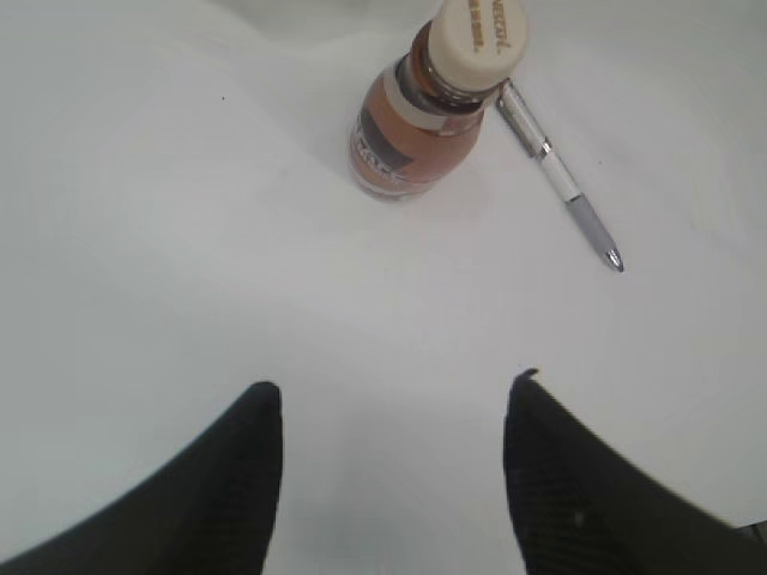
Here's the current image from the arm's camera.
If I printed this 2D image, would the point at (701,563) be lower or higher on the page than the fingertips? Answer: The point at (701,563) is lower in the 2D image.
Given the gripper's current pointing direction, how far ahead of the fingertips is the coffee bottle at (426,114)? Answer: Along the gripper's pointing direction, the coffee bottle at (426,114) lies ahead of the fingertips by 14.2 cm.
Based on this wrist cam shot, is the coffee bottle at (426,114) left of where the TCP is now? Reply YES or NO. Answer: NO.
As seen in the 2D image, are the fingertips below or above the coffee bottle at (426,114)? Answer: The fingertips appear below the coffee bottle at (426,114) in the 2D image.
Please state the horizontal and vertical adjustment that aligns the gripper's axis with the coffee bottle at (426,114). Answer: The sideways and vertical offset from the gripper's axis to the coffee bottle at (426,114) is 1.3 cm right and 4.5 cm up.
